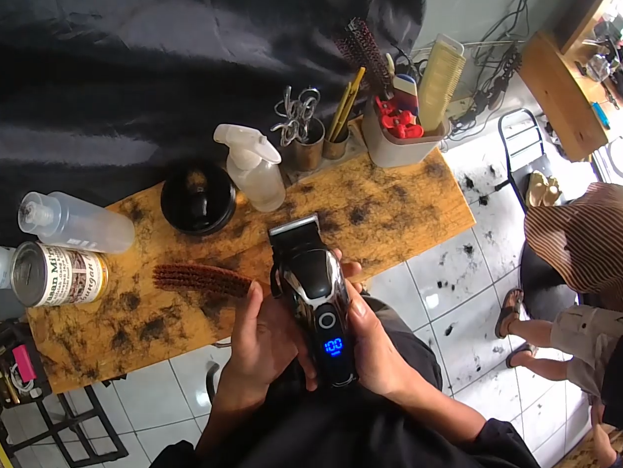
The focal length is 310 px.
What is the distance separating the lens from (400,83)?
0.286m

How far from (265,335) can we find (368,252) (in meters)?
0.198

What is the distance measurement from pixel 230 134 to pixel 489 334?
1488mm

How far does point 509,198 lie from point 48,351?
5.873ft

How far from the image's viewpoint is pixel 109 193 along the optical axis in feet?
1.152

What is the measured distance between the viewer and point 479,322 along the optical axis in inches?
49.36

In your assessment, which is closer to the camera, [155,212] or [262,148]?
[262,148]

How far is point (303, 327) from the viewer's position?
0.244 meters

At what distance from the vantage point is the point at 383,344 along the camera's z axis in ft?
0.759

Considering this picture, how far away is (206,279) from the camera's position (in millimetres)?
360

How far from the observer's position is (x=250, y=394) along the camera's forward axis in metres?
0.283

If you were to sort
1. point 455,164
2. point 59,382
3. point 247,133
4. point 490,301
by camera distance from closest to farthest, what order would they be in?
point 247,133 < point 59,382 < point 490,301 < point 455,164

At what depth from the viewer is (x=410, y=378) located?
26.2 centimetres

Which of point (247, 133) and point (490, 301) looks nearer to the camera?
point (247, 133)

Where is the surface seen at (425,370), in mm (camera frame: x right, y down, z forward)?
(187, 207, 424)

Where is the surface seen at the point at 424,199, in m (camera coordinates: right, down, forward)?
(0.166, -0.051, 0.422)

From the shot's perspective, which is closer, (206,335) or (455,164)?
(206,335)

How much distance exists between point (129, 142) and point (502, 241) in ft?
5.122

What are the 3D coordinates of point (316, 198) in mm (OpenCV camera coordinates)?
(7, -49, 419)

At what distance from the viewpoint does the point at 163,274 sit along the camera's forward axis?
1.173 ft

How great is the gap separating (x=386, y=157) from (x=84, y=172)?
14.43 inches

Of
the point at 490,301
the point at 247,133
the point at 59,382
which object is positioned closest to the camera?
the point at 247,133

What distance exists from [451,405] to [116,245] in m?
0.503
